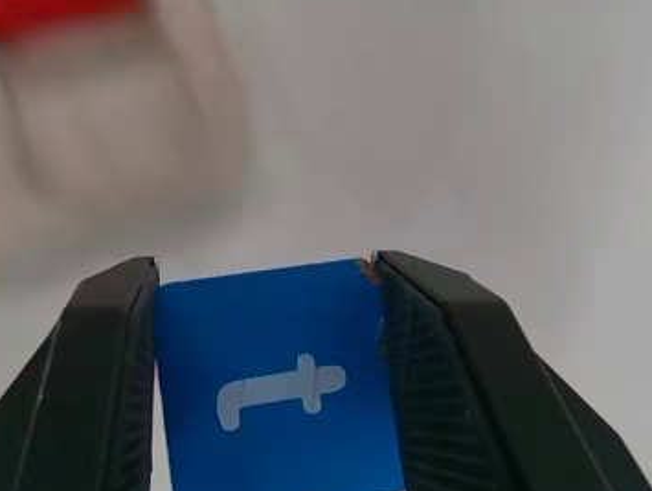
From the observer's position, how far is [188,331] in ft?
0.31

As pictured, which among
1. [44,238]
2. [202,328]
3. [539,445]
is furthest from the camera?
[44,238]

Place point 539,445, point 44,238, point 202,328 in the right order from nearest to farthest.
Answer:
1. point 539,445
2. point 202,328
3. point 44,238

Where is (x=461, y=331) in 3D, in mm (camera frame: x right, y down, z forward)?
(13, 8, 74)

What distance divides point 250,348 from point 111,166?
62mm

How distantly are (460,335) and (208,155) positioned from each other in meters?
0.08

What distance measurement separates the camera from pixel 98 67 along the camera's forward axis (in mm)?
142

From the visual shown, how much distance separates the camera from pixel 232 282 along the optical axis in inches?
3.79

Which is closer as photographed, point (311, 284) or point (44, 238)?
point (311, 284)

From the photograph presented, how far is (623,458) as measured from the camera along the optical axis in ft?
0.21

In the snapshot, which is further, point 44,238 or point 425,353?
point 44,238

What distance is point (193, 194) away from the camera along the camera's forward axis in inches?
5.60

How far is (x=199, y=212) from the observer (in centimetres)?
14.2

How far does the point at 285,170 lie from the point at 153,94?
31mm

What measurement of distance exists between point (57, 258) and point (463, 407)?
9.3cm

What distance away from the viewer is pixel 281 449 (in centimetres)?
9.7

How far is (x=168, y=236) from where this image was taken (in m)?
0.14

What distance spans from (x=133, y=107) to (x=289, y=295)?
66 mm

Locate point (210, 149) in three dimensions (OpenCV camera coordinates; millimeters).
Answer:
(-23, -19, 144)

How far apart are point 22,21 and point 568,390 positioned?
0.12 metres

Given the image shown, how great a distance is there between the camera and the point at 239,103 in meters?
0.15

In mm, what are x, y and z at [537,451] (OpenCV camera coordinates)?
(17, 17, 64)
